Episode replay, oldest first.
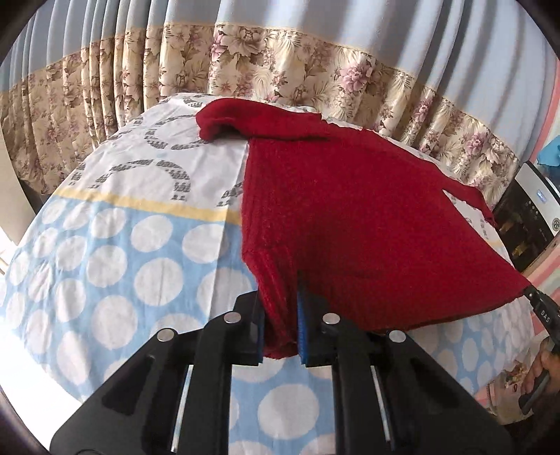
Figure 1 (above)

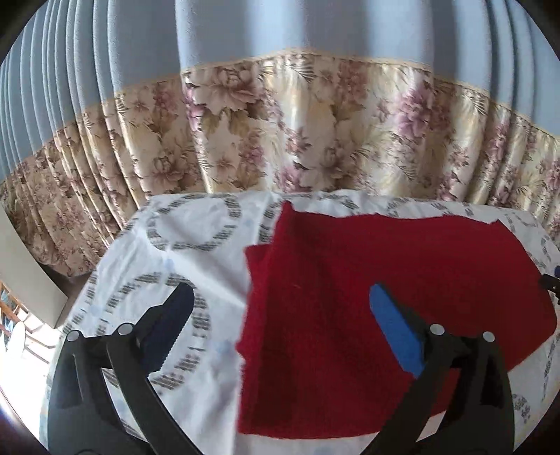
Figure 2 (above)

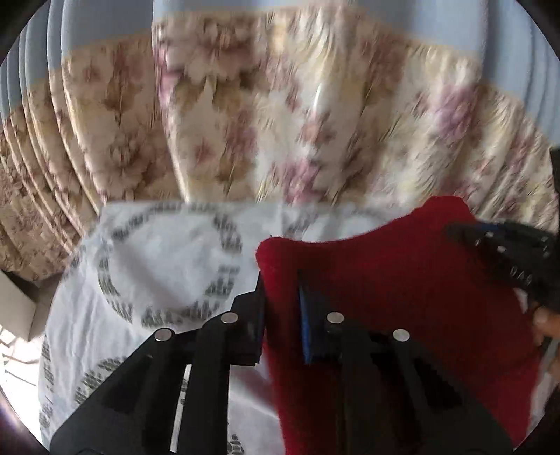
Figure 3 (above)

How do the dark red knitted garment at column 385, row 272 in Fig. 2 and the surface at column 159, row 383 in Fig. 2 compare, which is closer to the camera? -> surface at column 159, row 383 in Fig. 2
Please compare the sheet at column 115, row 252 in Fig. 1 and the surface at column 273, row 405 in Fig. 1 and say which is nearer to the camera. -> surface at column 273, row 405 in Fig. 1
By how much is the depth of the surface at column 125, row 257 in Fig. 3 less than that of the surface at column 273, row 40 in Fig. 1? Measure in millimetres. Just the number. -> 346
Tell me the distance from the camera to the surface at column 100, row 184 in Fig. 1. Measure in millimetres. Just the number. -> 219
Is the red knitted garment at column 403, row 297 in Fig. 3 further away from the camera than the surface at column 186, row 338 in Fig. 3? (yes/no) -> yes
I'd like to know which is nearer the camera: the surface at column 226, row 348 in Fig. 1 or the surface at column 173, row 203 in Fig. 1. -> surface at column 226, row 348 in Fig. 1
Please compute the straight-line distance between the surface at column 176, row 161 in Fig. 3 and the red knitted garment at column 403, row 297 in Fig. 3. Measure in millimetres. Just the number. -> 395
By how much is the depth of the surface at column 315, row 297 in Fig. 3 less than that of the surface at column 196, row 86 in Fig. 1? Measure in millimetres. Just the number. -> 601
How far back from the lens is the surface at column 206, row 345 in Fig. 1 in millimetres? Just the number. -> 61
